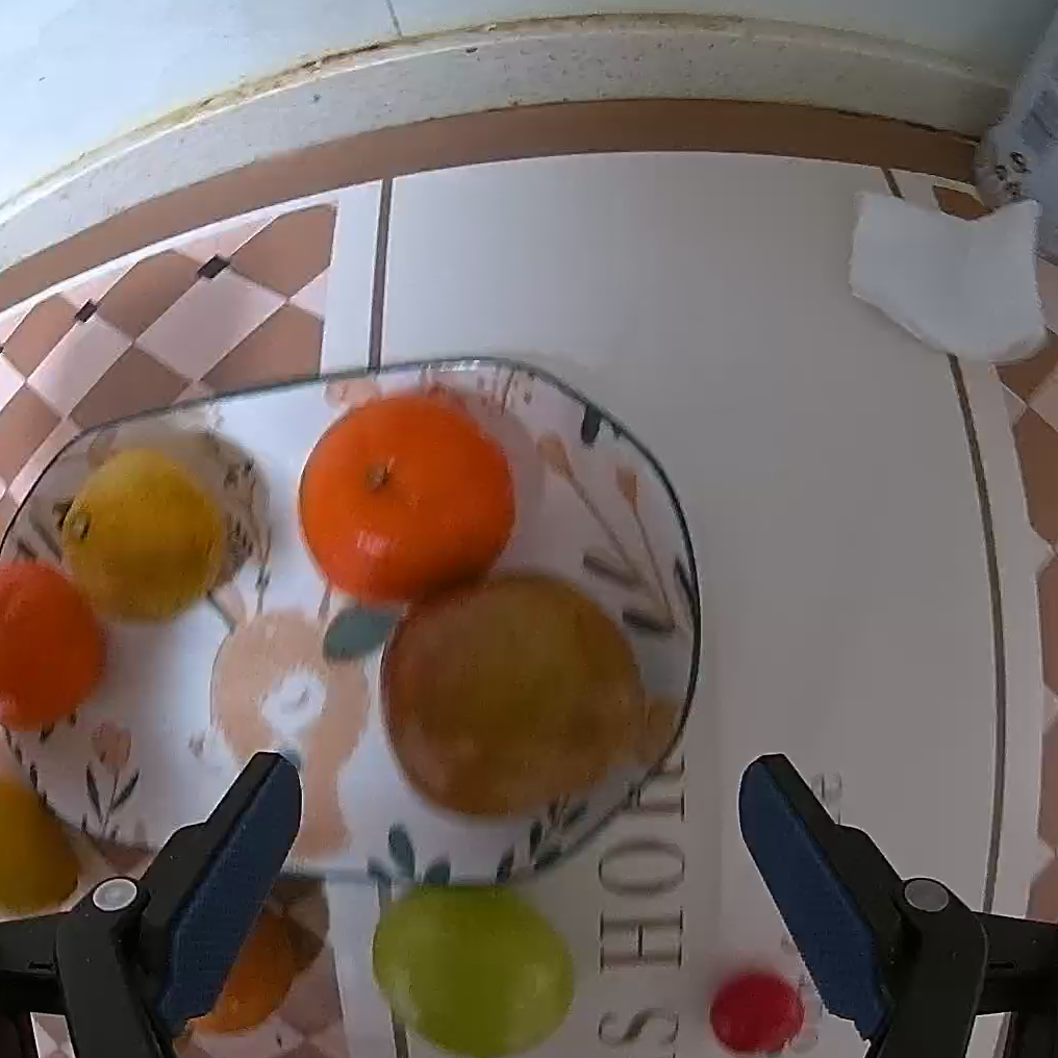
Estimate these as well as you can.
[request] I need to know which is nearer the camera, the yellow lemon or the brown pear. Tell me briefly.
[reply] The brown pear.
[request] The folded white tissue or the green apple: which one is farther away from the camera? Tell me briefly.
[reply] My answer is the folded white tissue.
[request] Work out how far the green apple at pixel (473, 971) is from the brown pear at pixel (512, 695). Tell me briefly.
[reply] Looks like 0.081 m.
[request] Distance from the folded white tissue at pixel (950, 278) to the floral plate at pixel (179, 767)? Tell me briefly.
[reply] Straight line: 0.345 m.
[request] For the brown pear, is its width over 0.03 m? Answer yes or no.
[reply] yes
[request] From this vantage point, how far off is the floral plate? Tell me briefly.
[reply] It's 0.204 m away.
